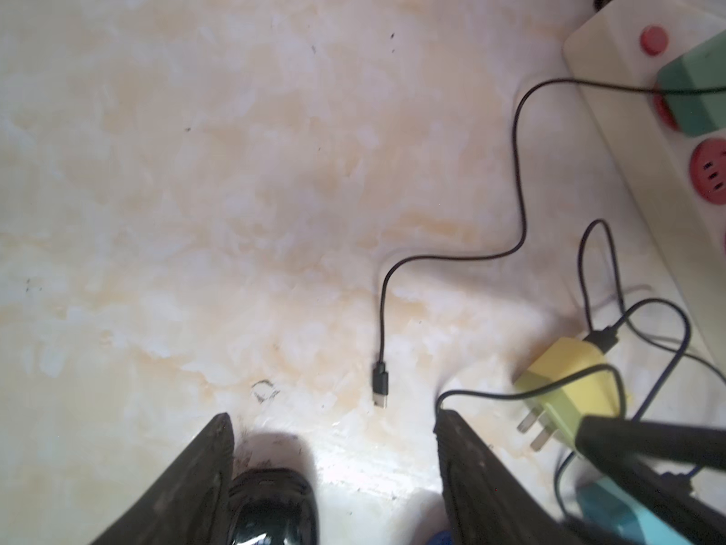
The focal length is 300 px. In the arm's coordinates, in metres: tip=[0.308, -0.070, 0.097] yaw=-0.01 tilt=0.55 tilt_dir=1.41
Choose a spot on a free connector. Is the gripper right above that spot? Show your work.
Free connector: at (381, 384)
Going straight down, the gripper lands at: (316, 366)
Offset right in the image: about 0.037 m
Offset up in the image: about -0.011 m
Image right, in the arm's axes = (cos(yaw), sin(yaw)) = (cos(-0.01), sin(-0.01)) = (1.000, -0.010)
Image up, in the arm's axes = (-sin(yaw), cos(yaw)) = (0.010, 1.000)
Move = offset right * image right + offset up * image up = 0.037 * (1.000, -0.010) + (-0.011) * (0.010, 1.000) = (0.037, -0.011) m
New position = tip + move = (0.308, -0.070) + (0.037, -0.011) = (0.345, -0.081) m
Distance to move = sqrt(0.037^2 + (-0.011)^2) = 0.039 m
Lined up (within 0.02 m)? 0.039 >= 0.02, so no
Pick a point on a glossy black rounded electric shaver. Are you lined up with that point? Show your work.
Glossy black rounded electric shaver: at (269, 504)
Going straight down, the gripper lands at: (316, 366)
Offset right in the image: about -0.024 m
Offset up in the image: about -0.052 m
Image right, in the arm's axes = (cos(yaw), sin(yaw)) = (cos(-0.01), sin(-0.01)) = (1.000, -0.010)
Image up, in the arm's axes = (-sin(yaw), cos(yaw)) = (0.010, 1.000)
Move = offset right * image right + offset up * image up = -0.024 * (1.000, -0.010) + (-0.052) * (0.010, 1.000) = (-0.025, -0.052) m
New position = tip + move = (0.308, -0.070) + (-0.025, -0.052) = (0.283, -0.122) m
Distance to move = sqrt((-0.025)^2 + (-0.052)^2) = 0.058 m
Lined up (within 0.02 m)? 0.058 >= 0.02, so no
